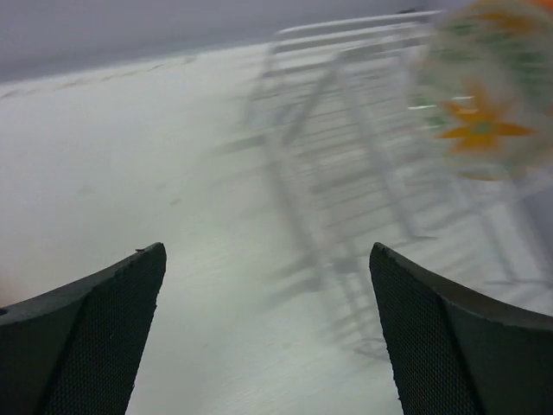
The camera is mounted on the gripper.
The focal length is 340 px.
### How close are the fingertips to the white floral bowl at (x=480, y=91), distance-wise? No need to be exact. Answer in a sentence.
From the fingertips, the distance to the white floral bowl at (x=480, y=91) comes to 25 cm.

